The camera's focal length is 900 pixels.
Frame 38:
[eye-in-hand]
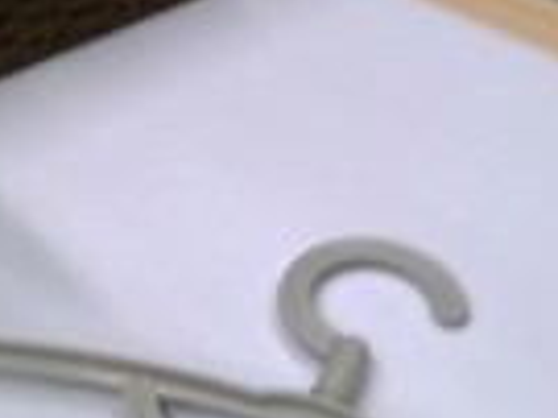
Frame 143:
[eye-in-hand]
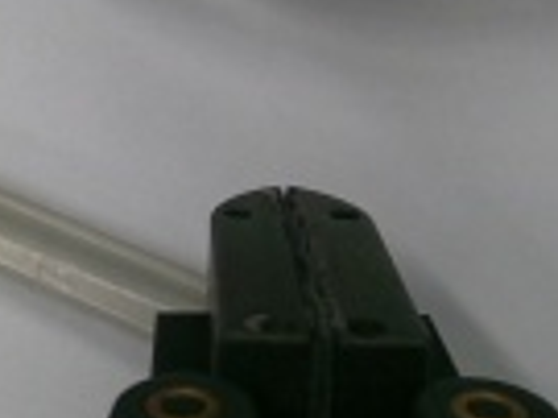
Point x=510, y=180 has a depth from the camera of 133 millimeters.
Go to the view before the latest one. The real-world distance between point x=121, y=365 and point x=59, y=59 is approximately 211 millimeters.
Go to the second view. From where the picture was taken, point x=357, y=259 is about 87 millimeters away.
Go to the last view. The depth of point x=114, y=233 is 127 millimeters.
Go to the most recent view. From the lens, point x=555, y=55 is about 141 millimeters away.
